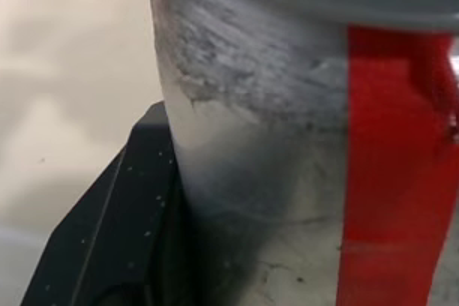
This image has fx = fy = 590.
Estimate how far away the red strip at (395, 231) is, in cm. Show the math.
True span ≈ 1.0 cm
Edge pixels: (344, 228), (446, 235)
Apparent span = √((446 - 344)² + (235 - 228)²) = 102 px
Distance from the camera = focal length × true span / apparent span = 590 × 1.0 / 102 = 5.8 cm
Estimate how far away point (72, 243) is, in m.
0.064
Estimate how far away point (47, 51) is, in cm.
31.8
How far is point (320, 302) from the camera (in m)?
0.062
